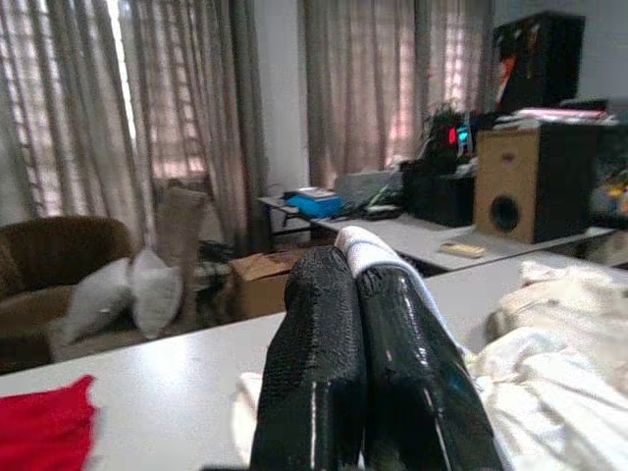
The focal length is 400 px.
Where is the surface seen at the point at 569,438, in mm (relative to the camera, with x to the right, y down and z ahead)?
(224, 179, 353)

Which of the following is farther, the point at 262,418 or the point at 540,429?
the point at 540,429

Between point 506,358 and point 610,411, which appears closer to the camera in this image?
point 610,411

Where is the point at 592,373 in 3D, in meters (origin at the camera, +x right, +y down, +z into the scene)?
(0.283, 0.140, 0.408)

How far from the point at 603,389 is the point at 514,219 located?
0.88 meters

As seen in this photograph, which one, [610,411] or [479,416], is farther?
[610,411]

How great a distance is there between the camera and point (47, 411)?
49.6 cm

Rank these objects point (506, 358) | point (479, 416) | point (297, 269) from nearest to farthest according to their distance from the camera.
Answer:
point (479, 416)
point (297, 269)
point (506, 358)

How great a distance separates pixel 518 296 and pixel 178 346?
1.916ft

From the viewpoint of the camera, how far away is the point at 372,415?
62 mm

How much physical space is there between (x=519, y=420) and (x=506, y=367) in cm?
8.8

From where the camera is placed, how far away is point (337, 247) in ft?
0.33

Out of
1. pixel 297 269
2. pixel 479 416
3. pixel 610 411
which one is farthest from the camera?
pixel 610 411

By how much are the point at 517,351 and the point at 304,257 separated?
44.8cm

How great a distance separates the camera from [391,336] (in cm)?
6.3

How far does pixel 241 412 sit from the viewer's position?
1.711 ft

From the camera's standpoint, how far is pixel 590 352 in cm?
48.8

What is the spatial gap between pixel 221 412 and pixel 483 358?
34.4 cm

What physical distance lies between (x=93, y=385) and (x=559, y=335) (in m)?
0.68

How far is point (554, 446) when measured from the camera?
1.153ft

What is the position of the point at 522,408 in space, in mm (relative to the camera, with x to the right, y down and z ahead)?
(194, 162, 375)

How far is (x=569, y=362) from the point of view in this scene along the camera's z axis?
16.55 inches

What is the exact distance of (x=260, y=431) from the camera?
0.06 m
